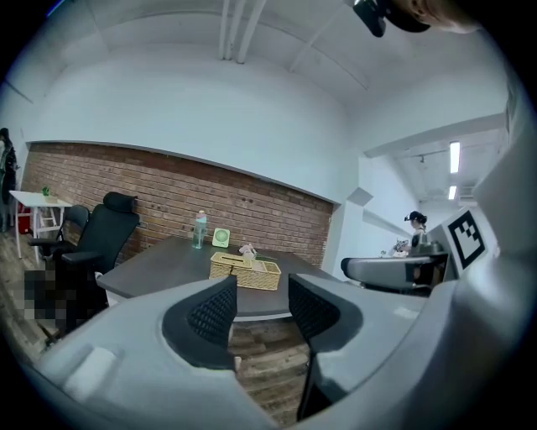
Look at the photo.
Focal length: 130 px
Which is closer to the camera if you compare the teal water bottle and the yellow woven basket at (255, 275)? The yellow woven basket
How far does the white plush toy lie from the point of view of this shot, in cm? 90.0 cm
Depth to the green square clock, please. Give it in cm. 105.9 cm
